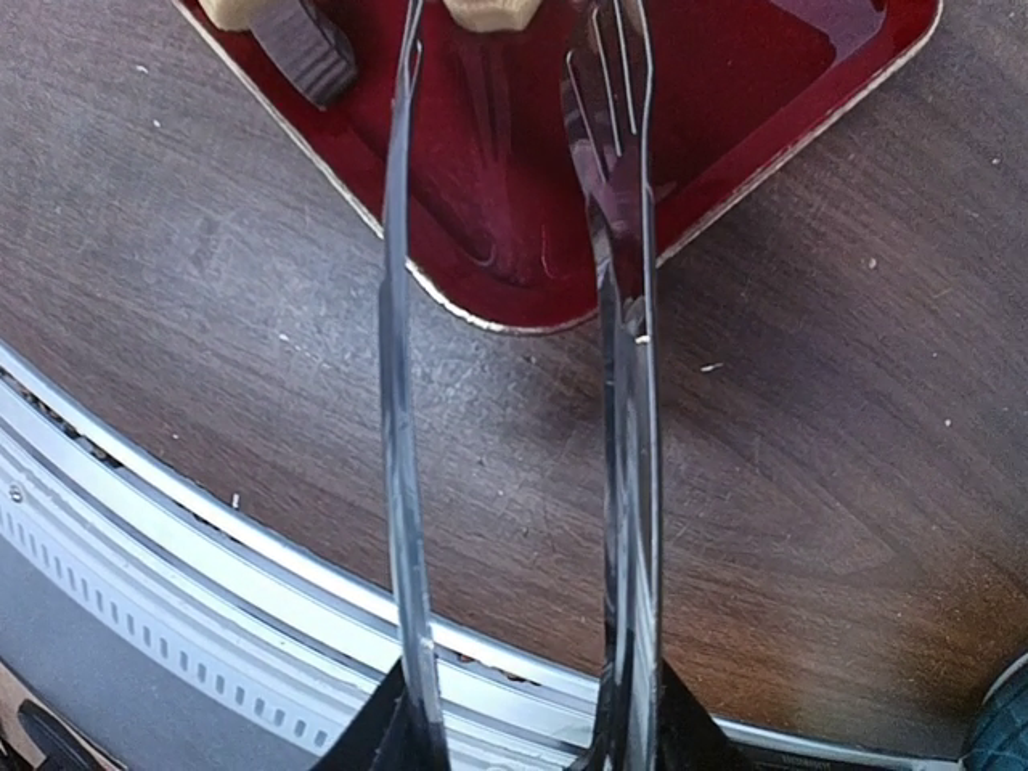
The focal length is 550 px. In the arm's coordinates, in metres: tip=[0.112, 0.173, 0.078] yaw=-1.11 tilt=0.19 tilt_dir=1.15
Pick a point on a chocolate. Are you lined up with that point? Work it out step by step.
Chocolate: at (309, 48)
Spot straight below the gripper: (559, 498)
Offset right in the image ≈ -0.056 m
Offset up in the image ≈ 0.128 m
Image right, in the arm's axes = (cos(yaw), sin(yaw)) = (cos(-1.11), sin(-1.11)) = (0.445, -0.896)
Image up, in the arm's axes = (-sin(yaw), cos(yaw)) = (0.896, 0.445)
Move = offset right · image right + offset up · image up = -0.056 · (0.445, -0.896) + 0.128 · (0.896, 0.445) = (0.090, 0.107) m
Goal = tip + move = (0.112, 0.173) + (0.090, 0.107) = (0.202, 0.280) m
Length of the move = √(0.090² + 0.107²) = 0.140 m
Lined up (within 0.02 m)? 0.140 ≥ 0.02, so no
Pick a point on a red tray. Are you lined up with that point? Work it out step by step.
Red tray: at (758, 76)
Spot straight below the gripper: (559, 498)
Offset right in the image ≈ 0.056 m
Offset up in the image ≈ 0.122 m
Image right, in the arm's axes = (cos(yaw), sin(yaw)) = (cos(-1.11), sin(-1.11)) = (0.445, -0.896)
Image up, in the arm's axes = (-sin(yaw), cos(yaw)) = (0.896, 0.445)
Move = offset right · image right + offset up · image up = 0.056 · (0.445, -0.896) + 0.122 · (0.896, 0.445) = (0.134, 0.004) m
Goal = tip + move = (0.112, 0.173) + (0.134, 0.004) = (0.246, 0.177) m
Length of the move = √(0.134² + 0.004²) = 0.134 m
Lined up (within 0.02 m)? 0.134 ≥ 0.02, so no
